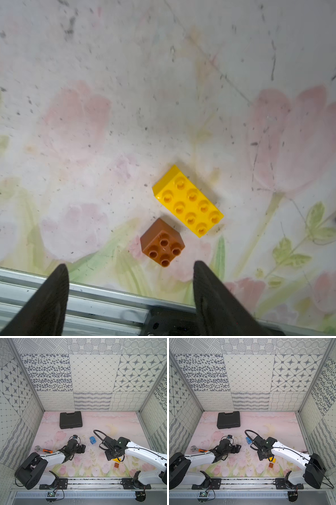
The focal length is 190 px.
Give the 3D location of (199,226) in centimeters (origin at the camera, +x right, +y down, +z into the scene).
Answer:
(2.7, 5.2, 19.4)

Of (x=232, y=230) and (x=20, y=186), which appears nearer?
(x=20, y=186)

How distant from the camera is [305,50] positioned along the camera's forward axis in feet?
0.62

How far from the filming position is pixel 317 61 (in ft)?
0.64

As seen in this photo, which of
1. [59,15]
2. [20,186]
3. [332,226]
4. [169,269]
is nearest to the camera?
[59,15]

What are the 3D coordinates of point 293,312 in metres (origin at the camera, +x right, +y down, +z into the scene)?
(0.164, 0.181, 0.300)

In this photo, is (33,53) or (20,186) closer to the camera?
(33,53)

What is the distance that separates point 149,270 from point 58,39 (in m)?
0.23

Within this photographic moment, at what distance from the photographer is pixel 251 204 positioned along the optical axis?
0.23 m

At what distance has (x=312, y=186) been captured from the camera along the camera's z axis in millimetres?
238

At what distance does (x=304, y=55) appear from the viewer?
18.9 centimetres

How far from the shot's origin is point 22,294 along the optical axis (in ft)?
0.64

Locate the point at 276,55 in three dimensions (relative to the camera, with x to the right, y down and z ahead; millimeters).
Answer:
(89, -89, 183)

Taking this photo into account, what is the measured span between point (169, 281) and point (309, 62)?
0.810ft

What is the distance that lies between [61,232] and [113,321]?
0.14 m

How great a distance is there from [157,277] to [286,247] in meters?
0.15

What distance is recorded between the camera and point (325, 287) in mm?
296

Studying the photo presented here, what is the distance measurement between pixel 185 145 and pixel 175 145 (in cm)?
1.0

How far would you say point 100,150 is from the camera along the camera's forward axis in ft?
0.55

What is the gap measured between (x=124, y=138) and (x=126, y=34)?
7.7cm

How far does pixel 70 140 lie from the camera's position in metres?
0.16

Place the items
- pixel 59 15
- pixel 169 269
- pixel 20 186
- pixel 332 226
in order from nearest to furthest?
pixel 59 15, pixel 20 186, pixel 169 269, pixel 332 226

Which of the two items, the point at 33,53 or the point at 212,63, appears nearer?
the point at 33,53
